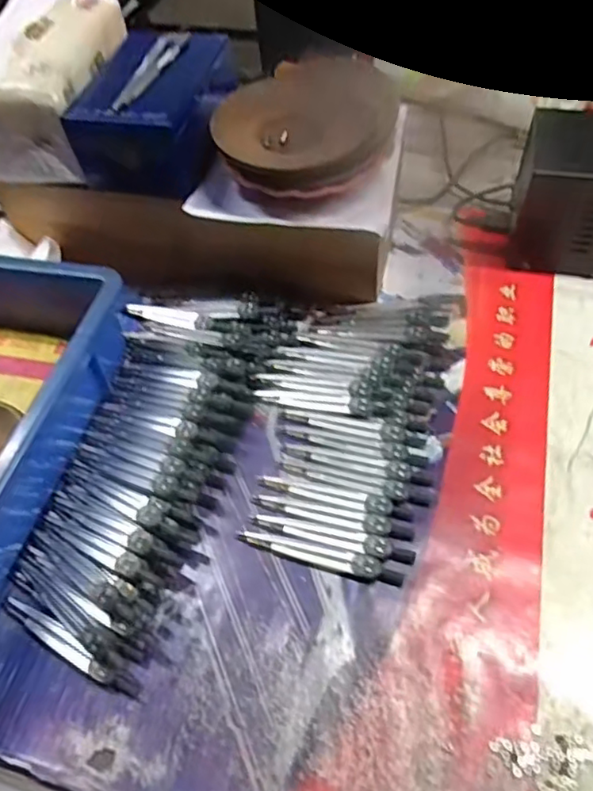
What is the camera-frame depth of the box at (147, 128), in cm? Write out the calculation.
Opposite edges: (224, 36), (89, 186)
Physical size across the view ≈ 16.4 cm
Size in pixels = √((224 - 89)² + (186 - 36)²) = 202 px
Focal length ≈ 600 px
Distance = focal length × physical size / size in pixels = 600 × 16.4 / 202 = 48.7 cm
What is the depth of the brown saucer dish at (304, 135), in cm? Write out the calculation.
Opposite edges: (209, 125), (396, 125)
Physical size across the view ≈ 14.5 cm
Size in pixels = 396 - 209 = 187 px
Distance = focal length × physical size / size in pixels = 600 × 14.5 / 187 = 46.5 cm
